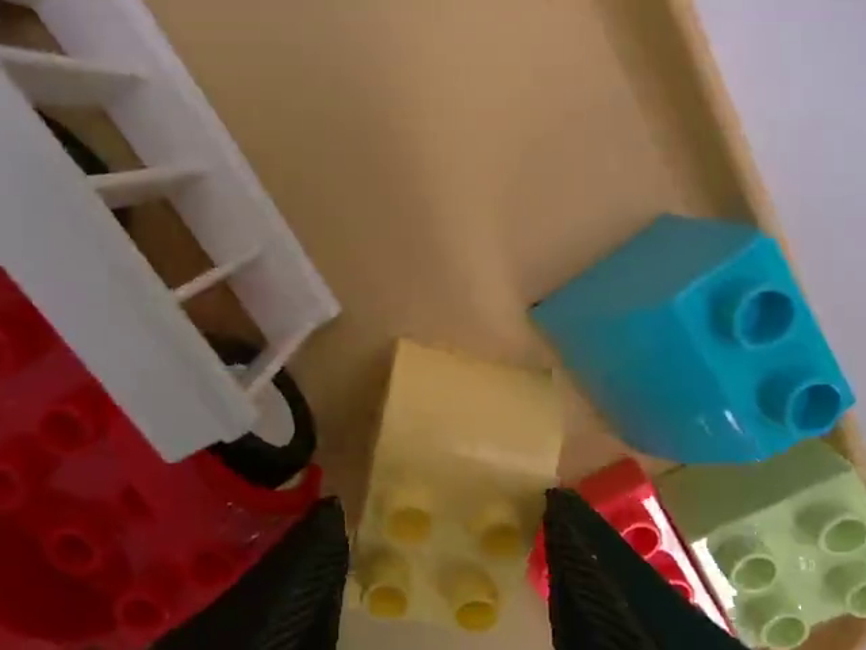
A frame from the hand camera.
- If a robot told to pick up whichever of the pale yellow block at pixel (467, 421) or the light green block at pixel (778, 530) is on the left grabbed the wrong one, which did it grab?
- the light green block
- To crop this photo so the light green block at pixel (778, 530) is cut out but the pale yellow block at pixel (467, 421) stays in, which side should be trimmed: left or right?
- right
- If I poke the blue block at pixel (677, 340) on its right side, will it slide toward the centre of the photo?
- yes
